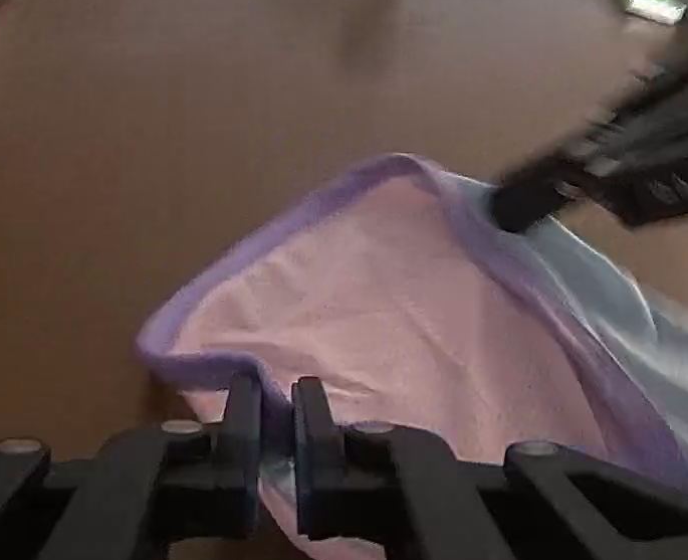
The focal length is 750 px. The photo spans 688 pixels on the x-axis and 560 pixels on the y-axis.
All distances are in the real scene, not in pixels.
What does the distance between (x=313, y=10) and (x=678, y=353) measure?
31.8 cm

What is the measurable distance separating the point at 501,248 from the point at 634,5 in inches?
18.04

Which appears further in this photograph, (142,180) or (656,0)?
(656,0)

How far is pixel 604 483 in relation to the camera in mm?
89

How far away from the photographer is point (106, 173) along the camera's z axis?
28.2cm

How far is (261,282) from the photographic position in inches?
8.44

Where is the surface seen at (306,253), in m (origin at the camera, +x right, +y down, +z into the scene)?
(-0.011, -0.008, 0.224)

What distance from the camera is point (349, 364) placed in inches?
7.80

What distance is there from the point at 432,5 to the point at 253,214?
28.8 centimetres

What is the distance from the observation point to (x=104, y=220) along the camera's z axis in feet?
0.85

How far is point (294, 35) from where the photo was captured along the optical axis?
413mm

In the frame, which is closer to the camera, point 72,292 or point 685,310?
point 72,292

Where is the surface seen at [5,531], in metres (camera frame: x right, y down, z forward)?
(-0.036, 0.028, 0.073)

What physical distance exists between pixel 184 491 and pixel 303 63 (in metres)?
0.33

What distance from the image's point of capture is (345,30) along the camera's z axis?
1.417 ft

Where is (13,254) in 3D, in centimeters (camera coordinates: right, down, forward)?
(-11.2, -0.7, 23.9)

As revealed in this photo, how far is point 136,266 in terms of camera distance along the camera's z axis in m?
0.25

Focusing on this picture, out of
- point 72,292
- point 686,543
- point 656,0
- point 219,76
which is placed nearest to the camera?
point 686,543

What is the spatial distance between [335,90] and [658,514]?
313mm

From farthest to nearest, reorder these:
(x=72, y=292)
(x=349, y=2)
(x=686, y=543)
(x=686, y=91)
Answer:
(x=349, y=2) → (x=72, y=292) → (x=686, y=91) → (x=686, y=543)

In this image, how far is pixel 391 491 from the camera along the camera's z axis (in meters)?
0.09

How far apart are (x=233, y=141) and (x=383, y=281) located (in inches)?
5.01
